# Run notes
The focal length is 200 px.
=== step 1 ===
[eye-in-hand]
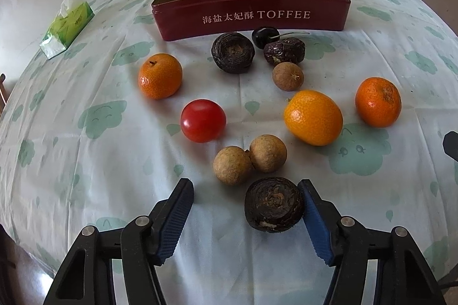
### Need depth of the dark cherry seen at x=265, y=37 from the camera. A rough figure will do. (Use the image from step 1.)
7 inches

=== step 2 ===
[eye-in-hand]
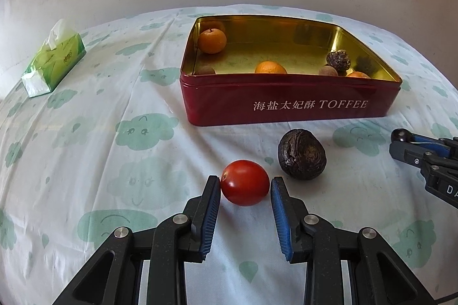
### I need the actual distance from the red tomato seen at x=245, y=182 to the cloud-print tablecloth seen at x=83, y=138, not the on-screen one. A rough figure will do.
7 inches

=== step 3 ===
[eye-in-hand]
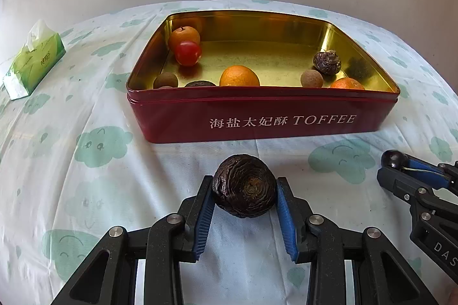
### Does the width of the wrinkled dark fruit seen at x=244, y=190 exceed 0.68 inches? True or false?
true

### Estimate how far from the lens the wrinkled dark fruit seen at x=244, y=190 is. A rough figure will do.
4 inches

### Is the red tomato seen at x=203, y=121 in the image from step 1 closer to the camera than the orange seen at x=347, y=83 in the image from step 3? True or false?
true

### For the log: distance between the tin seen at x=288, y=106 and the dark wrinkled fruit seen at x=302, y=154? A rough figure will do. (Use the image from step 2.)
2 inches

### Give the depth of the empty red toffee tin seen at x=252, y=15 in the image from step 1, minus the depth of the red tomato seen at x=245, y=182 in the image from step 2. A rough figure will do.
3 inches

